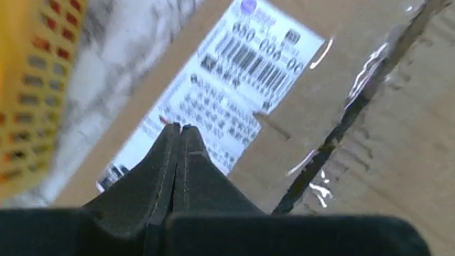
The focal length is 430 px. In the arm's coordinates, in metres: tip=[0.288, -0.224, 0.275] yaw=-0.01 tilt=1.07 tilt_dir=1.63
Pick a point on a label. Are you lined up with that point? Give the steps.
Label: at (229, 85)
Spot straight below the gripper: (205, 144)
Offset right in the picture ≈ 0.013 m
Offset up in the picture ≈ 0.029 m
Picture right, in the arm's axes = (cos(yaw), sin(yaw)) = (cos(-0.01), sin(-0.01)) = (1.000, -0.010)
Picture up, in the arm's axes = (-sin(yaw), cos(yaw)) = (0.010, 1.000)
Move = offset right * picture right + offset up * picture up = 0.013 * (1.000, -0.010) + 0.029 * (0.010, 1.000) = (0.013, 0.029) m
Goal = tip + move = (0.288, -0.224) + (0.013, 0.029) = (0.301, -0.195) m
Length of the move = sqrt(0.013^2 + 0.029^2) = 0.032 m
Lined up (within 0.02 m)? 0.032 >= 0.02, so no
